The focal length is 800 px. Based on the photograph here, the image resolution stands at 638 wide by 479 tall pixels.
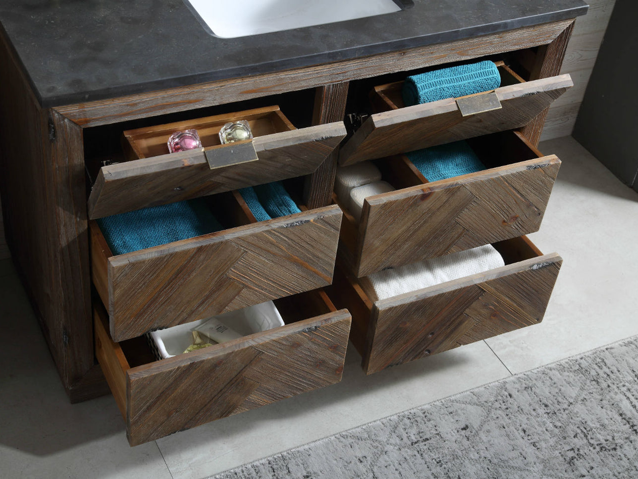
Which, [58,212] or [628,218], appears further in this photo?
[628,218]

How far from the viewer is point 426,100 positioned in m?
1.43

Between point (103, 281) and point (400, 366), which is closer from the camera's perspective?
point (103, 281)

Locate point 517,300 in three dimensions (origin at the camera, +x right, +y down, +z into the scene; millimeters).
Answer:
(385, 118, 1566)

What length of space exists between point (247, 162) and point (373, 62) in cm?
29

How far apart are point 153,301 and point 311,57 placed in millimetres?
456

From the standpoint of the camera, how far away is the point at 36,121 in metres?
1.20

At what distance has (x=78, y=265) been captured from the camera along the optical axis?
1354mm

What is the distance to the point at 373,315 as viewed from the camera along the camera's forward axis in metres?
1.43

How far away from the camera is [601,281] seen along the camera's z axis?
78.9 inches

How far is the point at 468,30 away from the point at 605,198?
1061mm

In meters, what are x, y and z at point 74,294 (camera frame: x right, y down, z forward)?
(-0.43, 0.10, 1.40)

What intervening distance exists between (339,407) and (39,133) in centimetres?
83

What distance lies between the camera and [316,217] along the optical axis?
50.5 inches

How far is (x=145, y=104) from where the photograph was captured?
120 centimetres

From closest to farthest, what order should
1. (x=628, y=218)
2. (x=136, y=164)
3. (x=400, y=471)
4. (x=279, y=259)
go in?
(x=136, y=164) < (x=279, y=259) < (x=400, y=471) < (x=628, y=218)

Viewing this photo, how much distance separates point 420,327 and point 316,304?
0.20 metres

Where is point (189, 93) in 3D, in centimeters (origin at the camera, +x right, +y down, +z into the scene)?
(-20, -22, 122)

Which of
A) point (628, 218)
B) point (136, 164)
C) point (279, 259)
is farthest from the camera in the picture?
point (628, 218)

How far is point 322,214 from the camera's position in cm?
129

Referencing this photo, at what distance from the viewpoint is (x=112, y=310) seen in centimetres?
123

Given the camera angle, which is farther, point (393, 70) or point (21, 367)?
point (21, 367)

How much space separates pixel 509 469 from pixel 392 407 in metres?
0.26
